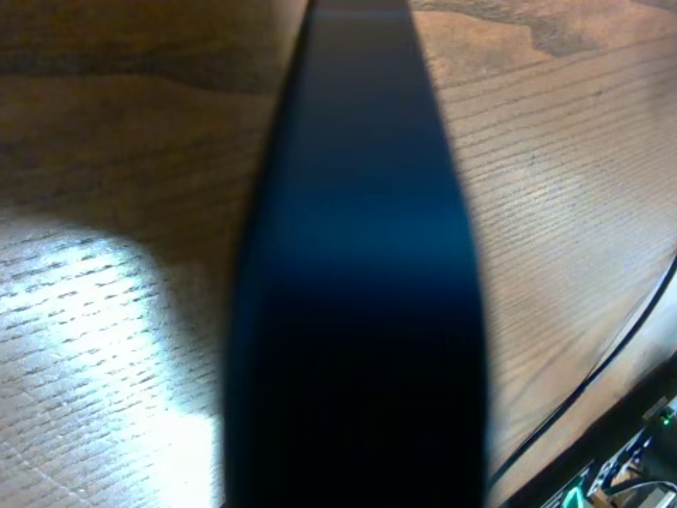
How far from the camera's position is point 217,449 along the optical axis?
14.7cm

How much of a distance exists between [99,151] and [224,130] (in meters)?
0.03

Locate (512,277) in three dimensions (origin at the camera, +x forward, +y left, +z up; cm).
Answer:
(20.2, -7.8, -1.0)

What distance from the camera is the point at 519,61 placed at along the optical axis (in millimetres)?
139

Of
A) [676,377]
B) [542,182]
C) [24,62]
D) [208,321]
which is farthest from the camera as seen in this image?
[676,377]

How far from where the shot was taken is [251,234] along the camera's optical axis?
11.5 centimetres

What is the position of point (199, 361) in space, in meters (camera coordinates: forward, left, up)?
(0.126, 0.038, -0.029)

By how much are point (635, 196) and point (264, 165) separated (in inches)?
8.55

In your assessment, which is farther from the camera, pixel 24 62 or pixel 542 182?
pixel 542 182

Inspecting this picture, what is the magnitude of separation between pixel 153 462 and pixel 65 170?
9.0 centimetres

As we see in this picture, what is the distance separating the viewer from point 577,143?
179 mm

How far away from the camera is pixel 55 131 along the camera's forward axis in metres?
0.08

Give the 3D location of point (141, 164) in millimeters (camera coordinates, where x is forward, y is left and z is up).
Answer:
(93, 39, 18)

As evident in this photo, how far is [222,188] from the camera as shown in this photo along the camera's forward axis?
0.10m

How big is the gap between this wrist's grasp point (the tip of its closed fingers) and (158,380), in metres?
0.06

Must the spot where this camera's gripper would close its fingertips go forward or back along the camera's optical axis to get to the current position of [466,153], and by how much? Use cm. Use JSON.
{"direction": "forward", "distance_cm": 5.0}

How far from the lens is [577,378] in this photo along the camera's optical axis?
0.34 meters

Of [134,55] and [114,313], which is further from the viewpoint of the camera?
[114,313]

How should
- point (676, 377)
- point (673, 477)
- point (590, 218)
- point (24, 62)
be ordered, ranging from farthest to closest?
point (676, 377), point (673, 477), point (590, 218), point (24, 62)

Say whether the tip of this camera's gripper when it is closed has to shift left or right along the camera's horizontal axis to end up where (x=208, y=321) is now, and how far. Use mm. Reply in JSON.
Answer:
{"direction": "left", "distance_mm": 37}

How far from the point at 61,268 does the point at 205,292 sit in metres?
0.03

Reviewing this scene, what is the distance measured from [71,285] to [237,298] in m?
0.04

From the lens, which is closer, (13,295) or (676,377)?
(13,295)

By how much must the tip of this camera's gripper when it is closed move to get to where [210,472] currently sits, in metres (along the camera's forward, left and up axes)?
(0.055, 0.044, -0.037)

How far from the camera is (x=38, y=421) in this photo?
0.353ft

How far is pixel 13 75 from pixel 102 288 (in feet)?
0.14

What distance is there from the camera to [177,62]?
0.09 meters
